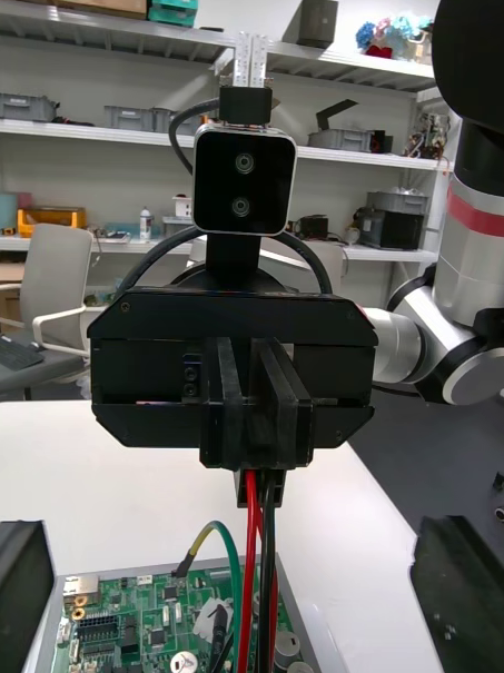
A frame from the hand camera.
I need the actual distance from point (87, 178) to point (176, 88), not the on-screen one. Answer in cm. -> Close to 81cm.
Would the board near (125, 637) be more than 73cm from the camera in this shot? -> Nope.
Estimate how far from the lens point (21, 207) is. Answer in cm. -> 256cm, roughly.
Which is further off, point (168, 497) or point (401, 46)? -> I'd go with point (401, 46).
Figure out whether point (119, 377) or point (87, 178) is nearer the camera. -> I'd say point (119, 377).
